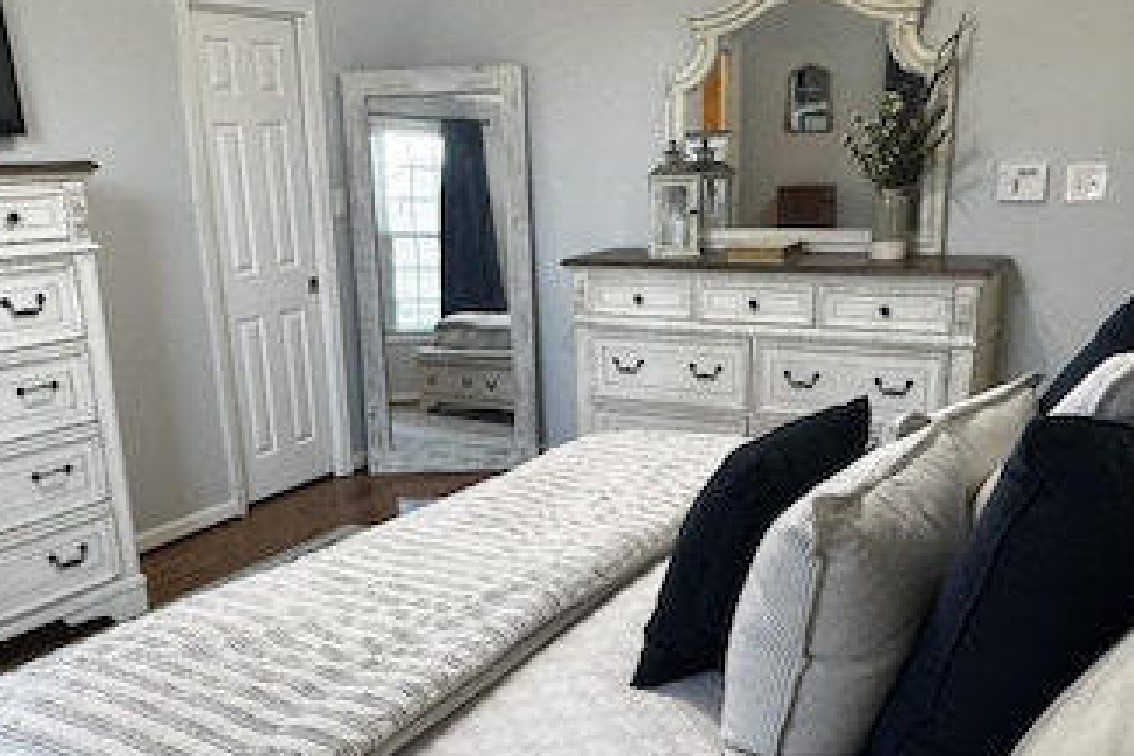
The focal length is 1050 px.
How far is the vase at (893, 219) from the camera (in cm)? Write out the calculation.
Edges: (896, 187), (891, 262)
Actual size ≈ 26.1 cm
Apparent size = √((896 - 891)² + (262 - 187)²) = 75 px
Depth = focal length × actual size / apparent size = 1050 × 26.1 / 75 = 365.4 cm
